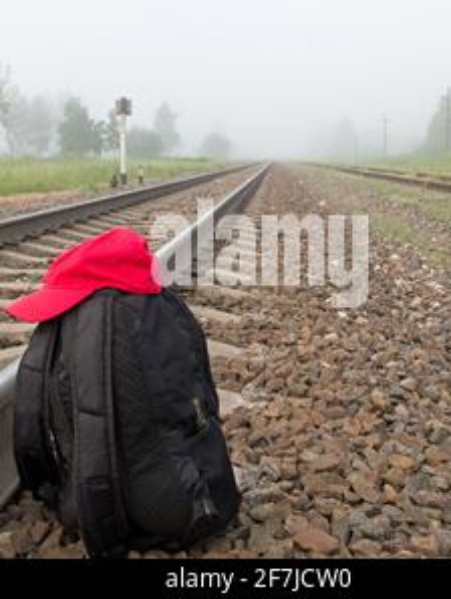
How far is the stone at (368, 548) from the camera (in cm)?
168.7
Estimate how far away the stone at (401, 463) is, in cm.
214.1
